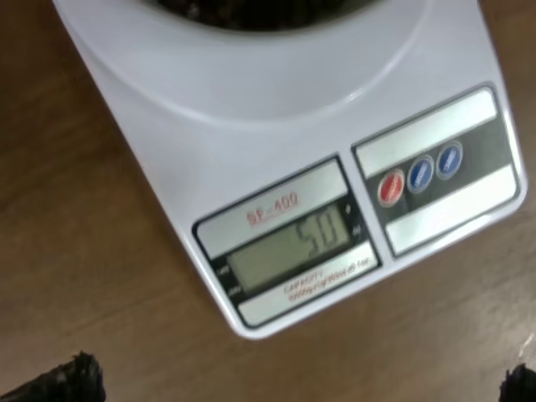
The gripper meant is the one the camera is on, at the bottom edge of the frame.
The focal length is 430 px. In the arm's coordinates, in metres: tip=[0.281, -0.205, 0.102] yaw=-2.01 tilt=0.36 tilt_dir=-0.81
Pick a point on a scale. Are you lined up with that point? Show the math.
Scale: pixel (322, 133)
Going straight down, the gripper lands at: (278, 288)
Offset right in the image ≈ 0.016 m
Offset up in the image ≈ 0.066 m
Image right, in the arm's axes = (cos(yaw), sin(yaw)) = (cos(-2.01), sin(-2.01)) = (-0.425, -0.905)
Image up, in the arm's axes = (-sin(yaw), cos(yaw)) = (0.905, -0.425)
Move = offset right * image right + offset up * image up = 0.016 * (-0.425, -0.905) + 0.066 * (0.905, -0.425) = (0.053, -0.043) m
Goal = tip + move = (0.281, -0.205) + (0.053, -0.043) = (0.334, -0.248) m
Length of the move = sqrt(0.053^2 + (-0.043)^2) = 0.068 m
Lined up (within 0.02 m)? 0.068 >= 0.02, so no
